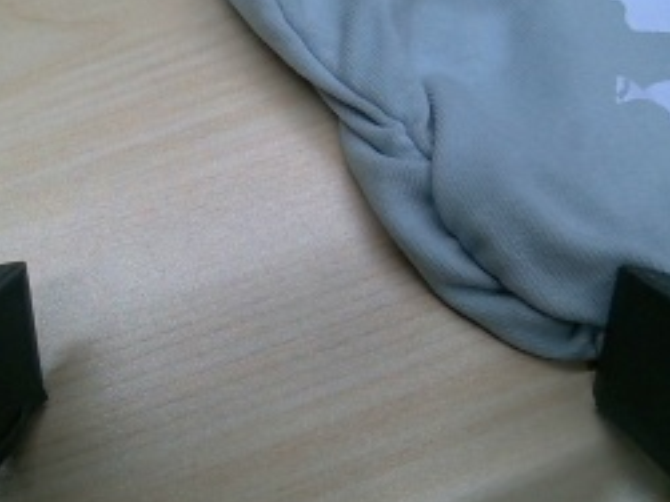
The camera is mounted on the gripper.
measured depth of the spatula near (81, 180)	no spatula visible
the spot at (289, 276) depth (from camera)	10 cm
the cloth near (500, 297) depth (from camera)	10 cm
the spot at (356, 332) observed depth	10 cm
